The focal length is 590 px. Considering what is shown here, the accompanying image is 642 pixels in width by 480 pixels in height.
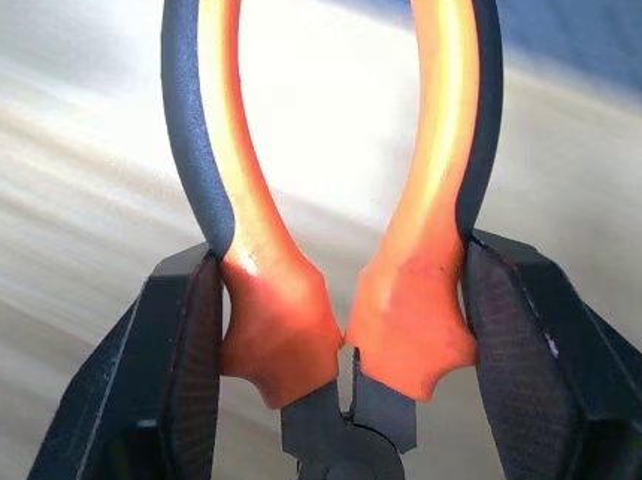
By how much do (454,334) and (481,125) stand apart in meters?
0.032

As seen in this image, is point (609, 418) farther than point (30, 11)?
No

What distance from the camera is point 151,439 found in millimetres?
63

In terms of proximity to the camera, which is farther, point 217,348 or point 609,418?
point 217,348

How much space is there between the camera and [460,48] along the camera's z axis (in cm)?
8.8

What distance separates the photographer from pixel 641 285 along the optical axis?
0.194 metres

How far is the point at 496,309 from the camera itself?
0.085 meters

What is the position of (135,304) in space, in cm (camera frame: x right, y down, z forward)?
(-2.5, 0.9, 7.8)

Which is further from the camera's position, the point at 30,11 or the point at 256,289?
the point at 30,11

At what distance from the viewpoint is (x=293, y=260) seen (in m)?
0.088

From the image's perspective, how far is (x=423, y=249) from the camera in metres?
0.088

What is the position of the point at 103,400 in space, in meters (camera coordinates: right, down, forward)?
(-0.024, 0.018, 0.065)

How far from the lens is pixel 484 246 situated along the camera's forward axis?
88 millimetres

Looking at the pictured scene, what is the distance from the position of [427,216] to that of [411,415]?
0.030 meters

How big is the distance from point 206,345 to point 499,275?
0.138 feet

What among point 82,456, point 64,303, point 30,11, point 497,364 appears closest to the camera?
point 82,456

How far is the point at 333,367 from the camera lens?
0.290 ft

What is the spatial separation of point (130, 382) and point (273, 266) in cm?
2.8

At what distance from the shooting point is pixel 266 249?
86 millimetres

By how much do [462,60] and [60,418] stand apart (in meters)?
0.073

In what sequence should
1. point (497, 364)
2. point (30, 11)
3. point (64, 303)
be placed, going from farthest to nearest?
point (30, 11) → point (64, 303) → point (497, 364)

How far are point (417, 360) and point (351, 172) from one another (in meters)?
0.124

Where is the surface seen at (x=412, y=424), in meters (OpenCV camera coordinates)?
(0.014, 0.028, 0.090)
